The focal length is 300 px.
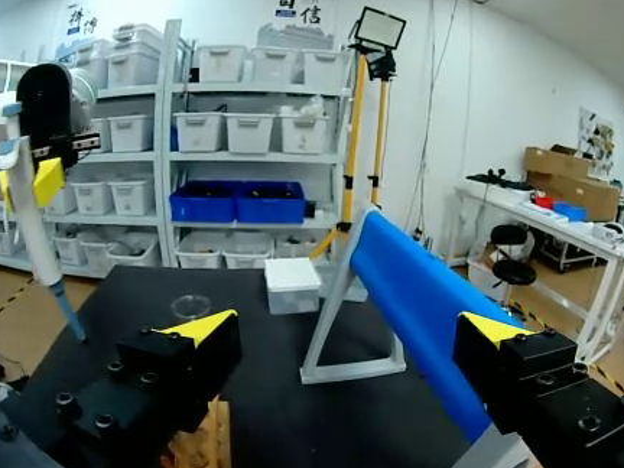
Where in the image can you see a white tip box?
[293,283]

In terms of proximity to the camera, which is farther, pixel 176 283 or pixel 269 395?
pixel 176 283

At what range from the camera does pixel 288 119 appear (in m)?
1.65

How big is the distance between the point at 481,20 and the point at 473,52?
41.3 cm

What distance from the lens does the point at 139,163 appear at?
2.04 m

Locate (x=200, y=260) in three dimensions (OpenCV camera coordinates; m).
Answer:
(-0.734, 0.181, 1.900)

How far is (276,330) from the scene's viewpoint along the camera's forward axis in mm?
549

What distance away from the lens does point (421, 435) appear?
0.32 metres

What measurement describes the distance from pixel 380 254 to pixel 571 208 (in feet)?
6.23

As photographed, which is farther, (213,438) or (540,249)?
(540,249)

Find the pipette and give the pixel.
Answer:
(31, 208)

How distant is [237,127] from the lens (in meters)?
1.61

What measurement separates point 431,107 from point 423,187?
27.91 inches

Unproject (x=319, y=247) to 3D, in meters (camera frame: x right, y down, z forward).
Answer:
(0.048, 0.085, 1.896)

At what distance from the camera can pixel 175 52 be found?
1.47m

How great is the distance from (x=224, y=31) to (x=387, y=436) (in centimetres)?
252.3

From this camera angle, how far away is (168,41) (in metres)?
1.44

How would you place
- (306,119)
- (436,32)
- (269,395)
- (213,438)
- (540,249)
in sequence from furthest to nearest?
(540,249)
(436,32)
(306,119)
(269,395)
(213,438)

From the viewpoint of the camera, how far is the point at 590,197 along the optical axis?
193.5 cm
